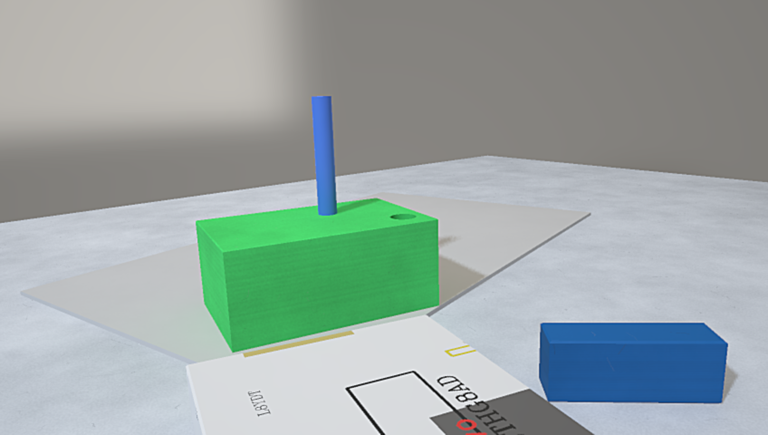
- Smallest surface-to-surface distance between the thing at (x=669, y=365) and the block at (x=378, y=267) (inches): 3.2 inches
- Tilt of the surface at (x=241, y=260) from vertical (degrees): 0°
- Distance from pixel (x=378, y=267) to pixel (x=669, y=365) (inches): 5.2 inches
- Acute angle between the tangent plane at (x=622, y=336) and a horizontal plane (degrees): 1°
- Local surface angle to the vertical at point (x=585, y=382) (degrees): 0°
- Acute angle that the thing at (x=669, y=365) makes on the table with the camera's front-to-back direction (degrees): 85°
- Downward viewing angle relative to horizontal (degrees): 13°
